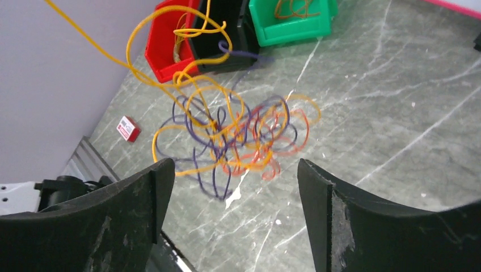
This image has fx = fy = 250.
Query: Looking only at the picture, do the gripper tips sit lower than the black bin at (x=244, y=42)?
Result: Yep
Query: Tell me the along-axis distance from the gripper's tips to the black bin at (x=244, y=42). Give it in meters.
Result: 0.290 meters
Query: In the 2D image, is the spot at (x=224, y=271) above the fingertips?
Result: Nope
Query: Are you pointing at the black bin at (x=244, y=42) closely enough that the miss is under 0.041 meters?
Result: Nope
